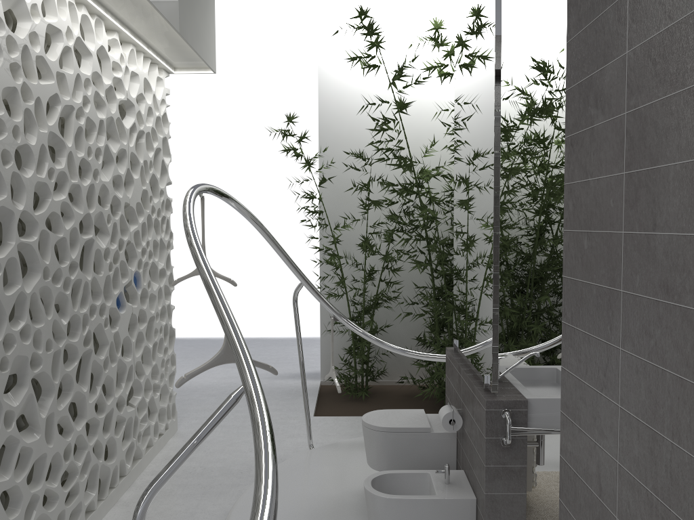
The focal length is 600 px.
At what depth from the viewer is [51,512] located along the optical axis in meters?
3.11

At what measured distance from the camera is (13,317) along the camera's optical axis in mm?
2854

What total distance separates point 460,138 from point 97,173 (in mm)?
2234

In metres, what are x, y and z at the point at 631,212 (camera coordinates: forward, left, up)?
(1.32, -0.62, 0.10)

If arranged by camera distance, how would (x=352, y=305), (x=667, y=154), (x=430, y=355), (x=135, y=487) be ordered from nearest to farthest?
(x=667, y=154) → (x=135, y=487) → (x=430, y=355) → (x=352, y=305)

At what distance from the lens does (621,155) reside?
4.49 feet

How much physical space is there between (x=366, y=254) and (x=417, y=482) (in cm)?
379

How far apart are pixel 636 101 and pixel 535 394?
221 centimetres

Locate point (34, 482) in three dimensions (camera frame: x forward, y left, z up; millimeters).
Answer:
(3008, 1562, -1114)

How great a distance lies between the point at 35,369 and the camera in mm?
2985

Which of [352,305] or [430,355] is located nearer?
[430,355]

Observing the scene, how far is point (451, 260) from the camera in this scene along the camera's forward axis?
19.9 feet

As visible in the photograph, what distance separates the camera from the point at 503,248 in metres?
5.87

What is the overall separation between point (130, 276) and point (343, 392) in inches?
125

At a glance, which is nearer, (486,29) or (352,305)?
(486,29)

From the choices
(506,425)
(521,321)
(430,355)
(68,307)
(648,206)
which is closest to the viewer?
(648,206)

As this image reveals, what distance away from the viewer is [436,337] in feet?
21.0

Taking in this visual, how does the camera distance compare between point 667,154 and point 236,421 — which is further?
point 236,421

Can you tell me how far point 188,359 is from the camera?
319 inches

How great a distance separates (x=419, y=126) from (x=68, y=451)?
4920mm

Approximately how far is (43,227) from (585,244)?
2.61 m

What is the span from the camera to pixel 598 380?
1500 millimetres

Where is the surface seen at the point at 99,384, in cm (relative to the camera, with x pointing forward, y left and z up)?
(372, 153, -77)
